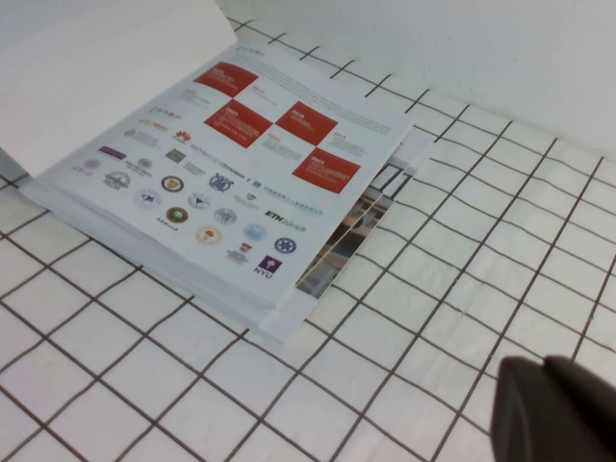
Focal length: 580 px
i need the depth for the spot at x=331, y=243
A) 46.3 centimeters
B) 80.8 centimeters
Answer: A)
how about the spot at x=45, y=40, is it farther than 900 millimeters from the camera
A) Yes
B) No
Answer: B)
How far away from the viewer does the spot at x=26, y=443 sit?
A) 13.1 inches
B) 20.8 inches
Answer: A)
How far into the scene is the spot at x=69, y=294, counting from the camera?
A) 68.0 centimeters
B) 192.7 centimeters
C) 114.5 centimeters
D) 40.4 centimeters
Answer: D)
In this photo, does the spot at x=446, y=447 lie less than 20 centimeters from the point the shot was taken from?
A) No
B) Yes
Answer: A)
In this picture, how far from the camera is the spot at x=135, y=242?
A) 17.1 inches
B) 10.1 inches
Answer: A)
